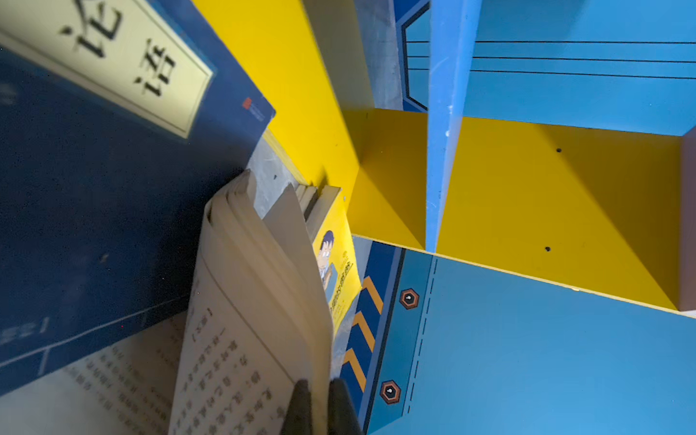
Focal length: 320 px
Quick one: depth of the point at [253, 216]? -> Around 13.3 centimeters.
depth from camera for the point at [244, 433] -> 10.1 centimeters or so.
What is the depth separation between the point at [122, 38] and the point at [499, 322], the farther of the two? -> The point at [499, 322] sits 64.7 centimeters further back.
the point at [302, 61] or the point at [619, 23] nearer to camera -> The point at [302, 61], it seems.
Could you estimate how far the point at [513, 243] is from the camera? -> It's 43.3 centimeters away.
Let me check the distance from the point at [122, 38] to the point at [244, 433]. -> About 12.0 centimeters.
